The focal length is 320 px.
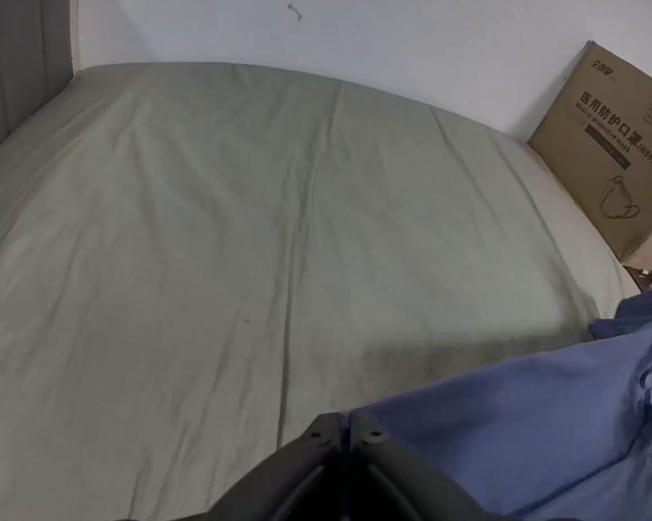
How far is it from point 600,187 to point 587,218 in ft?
0.387

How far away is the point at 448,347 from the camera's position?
1.041ft

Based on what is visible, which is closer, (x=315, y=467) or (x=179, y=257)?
(x=315, y=467)

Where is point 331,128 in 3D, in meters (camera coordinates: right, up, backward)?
(0.008, 0.249, -0.572)

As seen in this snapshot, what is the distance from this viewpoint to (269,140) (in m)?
0.494

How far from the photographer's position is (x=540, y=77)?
2.671 feet

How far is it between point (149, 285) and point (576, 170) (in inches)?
45.97

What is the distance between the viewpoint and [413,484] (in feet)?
0.199

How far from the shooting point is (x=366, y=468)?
77 millimetres

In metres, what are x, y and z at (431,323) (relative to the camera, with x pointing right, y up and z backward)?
(0.116, -0.068, -0.334)

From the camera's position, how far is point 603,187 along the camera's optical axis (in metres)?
0.711

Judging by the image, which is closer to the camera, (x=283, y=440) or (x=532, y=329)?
(x=283, y=440)

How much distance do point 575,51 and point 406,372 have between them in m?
1.215

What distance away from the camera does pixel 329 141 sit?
1.763 ft

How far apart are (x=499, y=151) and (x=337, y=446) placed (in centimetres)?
93.8

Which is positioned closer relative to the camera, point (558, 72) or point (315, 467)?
point (315, 467)

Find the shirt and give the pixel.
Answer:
(534, 436)

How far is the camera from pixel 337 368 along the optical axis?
0.900ft
